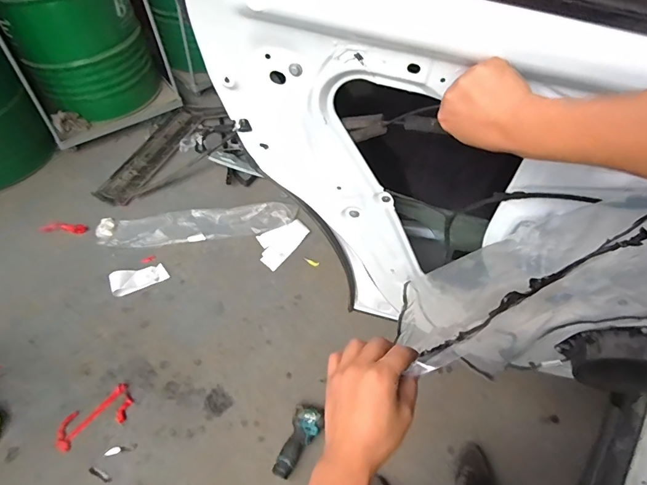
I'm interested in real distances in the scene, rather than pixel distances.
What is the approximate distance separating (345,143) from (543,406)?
119.6 centimetres

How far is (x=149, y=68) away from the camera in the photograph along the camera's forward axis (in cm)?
202.2

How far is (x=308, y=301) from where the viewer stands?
153.9 cm

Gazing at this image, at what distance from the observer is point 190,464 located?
1168 mm

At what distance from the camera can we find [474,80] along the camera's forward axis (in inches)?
15.86

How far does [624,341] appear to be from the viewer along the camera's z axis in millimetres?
731

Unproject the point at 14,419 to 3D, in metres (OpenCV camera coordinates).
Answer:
(-0.941, 0.539, 1.253)

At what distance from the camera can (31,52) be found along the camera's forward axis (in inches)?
70.47

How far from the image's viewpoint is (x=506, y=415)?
1.321 metres

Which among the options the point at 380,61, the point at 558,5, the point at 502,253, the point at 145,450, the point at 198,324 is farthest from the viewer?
the point at 198,324

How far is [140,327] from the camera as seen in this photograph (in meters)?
1.470

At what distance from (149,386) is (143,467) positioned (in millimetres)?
231

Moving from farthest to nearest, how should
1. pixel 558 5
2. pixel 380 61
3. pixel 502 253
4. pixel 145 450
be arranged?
1. pixel 145 450
2. pixel 502 253
3. pixel 380 61
4. pixel 558 5

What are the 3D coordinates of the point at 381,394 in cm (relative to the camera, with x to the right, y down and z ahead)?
(5.2, 13.4, 36.4)

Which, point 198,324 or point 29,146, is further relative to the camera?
point 29,146

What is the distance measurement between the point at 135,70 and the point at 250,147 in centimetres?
164.3

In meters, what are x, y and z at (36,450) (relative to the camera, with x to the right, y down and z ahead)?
(-0.838, 0.609, 1.202)

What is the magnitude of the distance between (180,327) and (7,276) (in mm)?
764

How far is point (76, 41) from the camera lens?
69.61 inches

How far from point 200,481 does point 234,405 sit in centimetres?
23.0

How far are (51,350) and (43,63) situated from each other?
128.3 centimetres

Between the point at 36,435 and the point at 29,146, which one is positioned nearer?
the point at 36,435

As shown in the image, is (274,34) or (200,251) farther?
(200,251)
